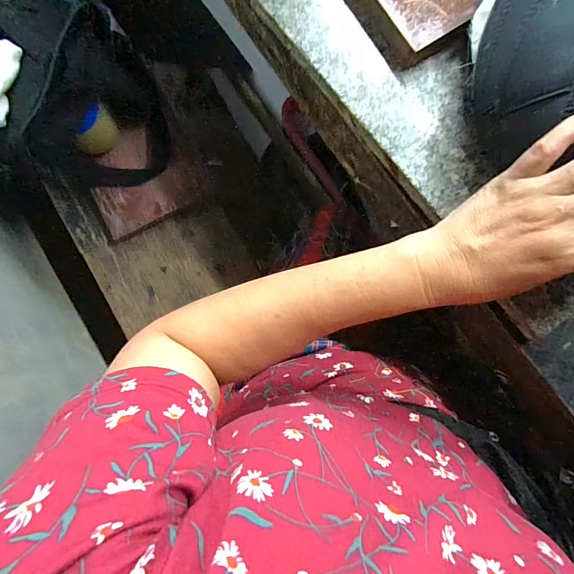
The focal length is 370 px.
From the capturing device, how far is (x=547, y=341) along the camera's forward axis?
0.327m

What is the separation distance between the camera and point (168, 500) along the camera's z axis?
0.559ft

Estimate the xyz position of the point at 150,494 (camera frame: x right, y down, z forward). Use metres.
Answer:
(-0.060, 0.090, 0.161)

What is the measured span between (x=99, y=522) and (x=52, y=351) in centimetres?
53.2

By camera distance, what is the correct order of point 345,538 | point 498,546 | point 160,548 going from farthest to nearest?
point 498,546, point 345,538, point 160,548

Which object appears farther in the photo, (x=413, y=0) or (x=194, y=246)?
(x=194, y=246)

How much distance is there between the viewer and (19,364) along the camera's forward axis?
49.6 centimetres

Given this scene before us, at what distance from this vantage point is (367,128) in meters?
0.332

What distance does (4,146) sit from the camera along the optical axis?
536 millimetres

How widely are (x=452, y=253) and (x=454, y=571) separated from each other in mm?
181

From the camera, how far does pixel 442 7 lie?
321 millimetres

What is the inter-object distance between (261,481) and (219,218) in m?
0.469

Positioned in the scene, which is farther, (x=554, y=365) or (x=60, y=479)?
(x=554, y=365)

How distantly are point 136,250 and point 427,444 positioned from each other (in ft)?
1.648

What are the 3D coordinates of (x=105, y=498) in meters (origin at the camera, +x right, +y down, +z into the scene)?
(-0.076, 0.089, 0.156)

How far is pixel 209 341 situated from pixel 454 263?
7.11 inches

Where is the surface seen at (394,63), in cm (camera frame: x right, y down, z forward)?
(9.7, -20.2, 33.8)

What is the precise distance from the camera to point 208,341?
0.278m

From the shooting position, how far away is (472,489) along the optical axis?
0.829 ft

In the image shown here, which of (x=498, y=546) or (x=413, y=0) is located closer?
(x=498, y=546)

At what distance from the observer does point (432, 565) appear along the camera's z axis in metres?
0.189

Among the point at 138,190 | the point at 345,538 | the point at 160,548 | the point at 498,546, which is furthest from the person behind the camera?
the point at 138,190

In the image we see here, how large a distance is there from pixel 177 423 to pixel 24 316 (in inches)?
19.41
